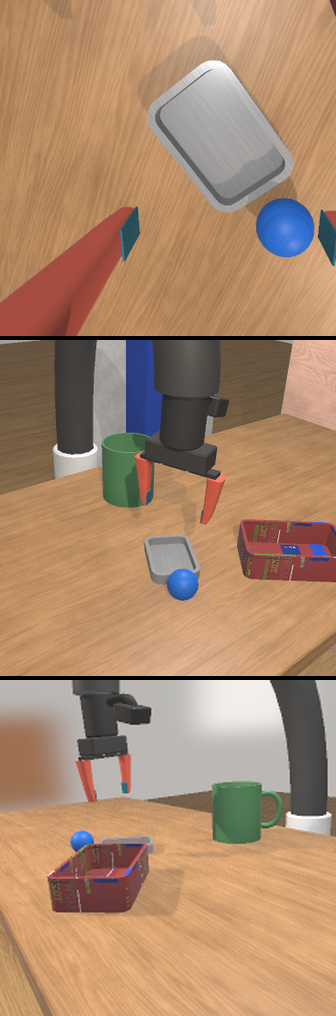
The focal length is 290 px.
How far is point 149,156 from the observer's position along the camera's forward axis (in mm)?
225

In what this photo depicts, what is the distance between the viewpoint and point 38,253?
27.7 centimetres

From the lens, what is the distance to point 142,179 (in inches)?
9.15

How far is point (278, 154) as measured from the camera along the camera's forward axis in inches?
7.77

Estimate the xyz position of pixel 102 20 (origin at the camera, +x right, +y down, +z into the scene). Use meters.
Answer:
(-0.043, -0.099, 0.203)

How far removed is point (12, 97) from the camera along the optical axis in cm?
23.7

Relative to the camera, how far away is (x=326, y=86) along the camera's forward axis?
178 millimetres

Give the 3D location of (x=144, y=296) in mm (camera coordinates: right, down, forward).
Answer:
(-18, 109, 267)

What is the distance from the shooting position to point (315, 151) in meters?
0.19

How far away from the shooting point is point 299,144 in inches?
7.66

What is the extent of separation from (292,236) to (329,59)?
11.7cm

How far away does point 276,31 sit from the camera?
6.94 inches

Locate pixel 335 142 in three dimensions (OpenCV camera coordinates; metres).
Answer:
(0.117, -0.017, 0.188)
